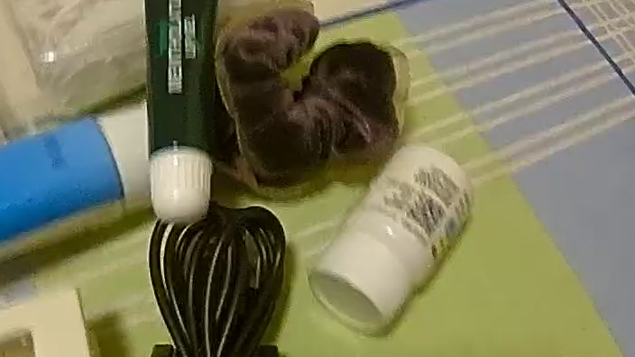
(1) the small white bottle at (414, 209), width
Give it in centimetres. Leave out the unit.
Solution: 2.5
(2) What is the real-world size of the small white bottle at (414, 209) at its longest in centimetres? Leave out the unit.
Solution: 5.0
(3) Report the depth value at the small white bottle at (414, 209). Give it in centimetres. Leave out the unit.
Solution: 15.8
